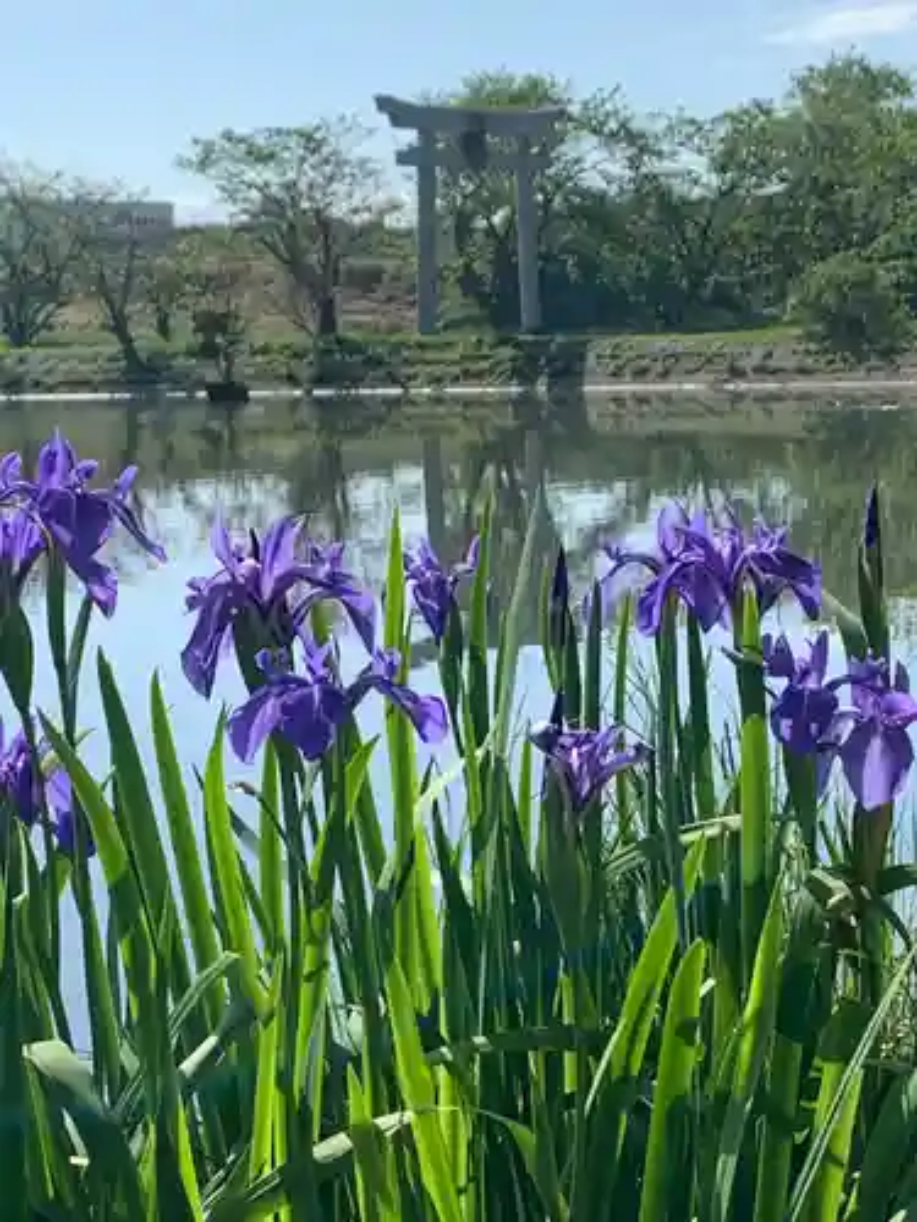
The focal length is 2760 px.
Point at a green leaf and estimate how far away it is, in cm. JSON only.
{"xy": [184, 844], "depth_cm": 182.0}
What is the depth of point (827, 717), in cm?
167.0
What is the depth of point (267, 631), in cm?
159.9
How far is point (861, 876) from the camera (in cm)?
176.0
